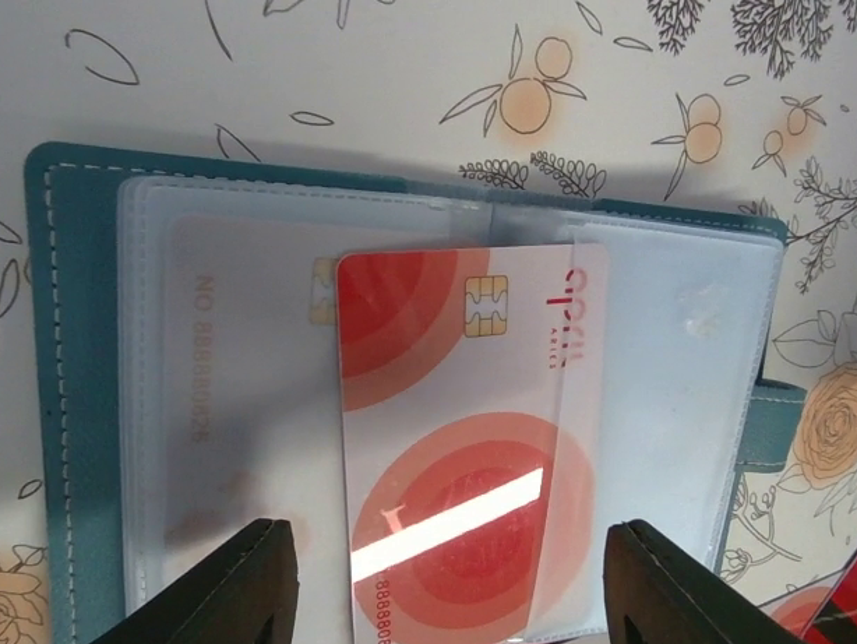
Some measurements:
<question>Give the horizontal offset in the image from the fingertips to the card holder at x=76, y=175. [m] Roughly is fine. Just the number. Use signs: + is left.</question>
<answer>0.06</answer>
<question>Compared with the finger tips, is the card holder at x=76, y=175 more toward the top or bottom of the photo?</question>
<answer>top</answer>
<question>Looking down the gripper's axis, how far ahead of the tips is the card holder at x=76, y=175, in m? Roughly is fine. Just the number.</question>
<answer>0.02</answer>
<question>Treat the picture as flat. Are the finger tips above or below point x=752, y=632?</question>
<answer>above</answer>
